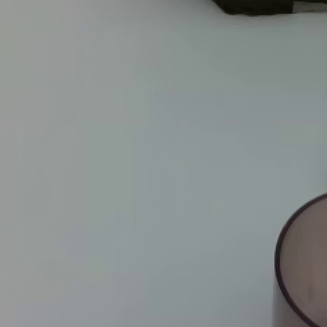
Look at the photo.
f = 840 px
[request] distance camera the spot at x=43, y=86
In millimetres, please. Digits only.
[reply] 508
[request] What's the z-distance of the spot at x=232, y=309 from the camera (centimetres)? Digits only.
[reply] 40.9
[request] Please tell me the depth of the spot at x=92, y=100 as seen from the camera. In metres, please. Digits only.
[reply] 0.499
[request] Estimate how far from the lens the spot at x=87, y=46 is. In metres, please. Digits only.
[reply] 0.527
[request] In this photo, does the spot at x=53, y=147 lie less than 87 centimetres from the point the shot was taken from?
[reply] Yes
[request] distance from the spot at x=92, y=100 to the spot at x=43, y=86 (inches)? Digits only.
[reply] 1.2
